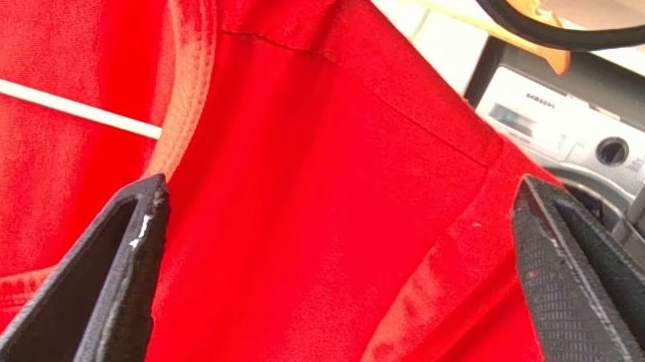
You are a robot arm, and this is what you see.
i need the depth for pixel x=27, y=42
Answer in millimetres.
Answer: 239
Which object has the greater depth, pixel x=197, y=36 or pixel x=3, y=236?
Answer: pixel x=3, y=236
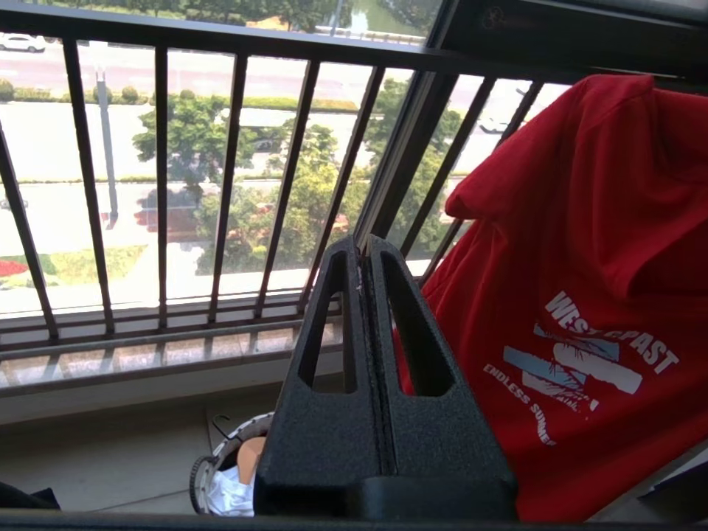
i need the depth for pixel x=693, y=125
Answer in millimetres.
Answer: 427
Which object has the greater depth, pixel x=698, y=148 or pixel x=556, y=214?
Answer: pixel x=556, y=214
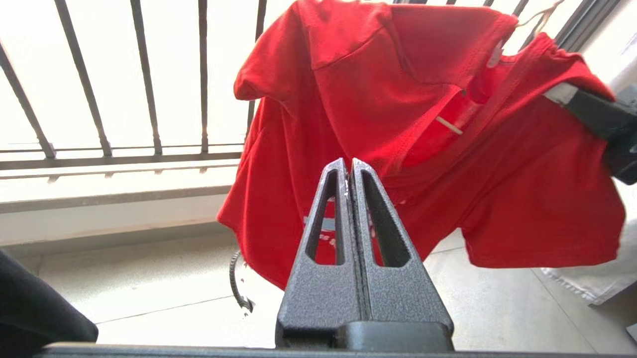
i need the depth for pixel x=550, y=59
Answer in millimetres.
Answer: 289
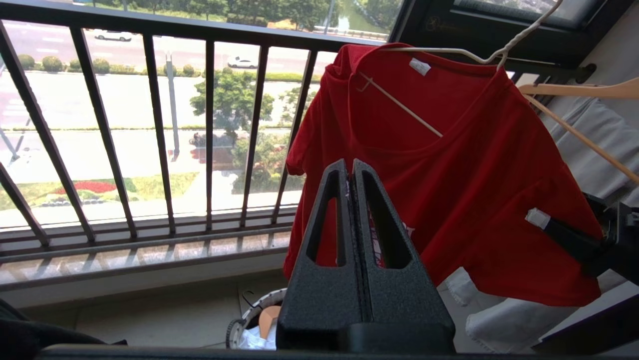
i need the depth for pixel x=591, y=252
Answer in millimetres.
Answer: 375
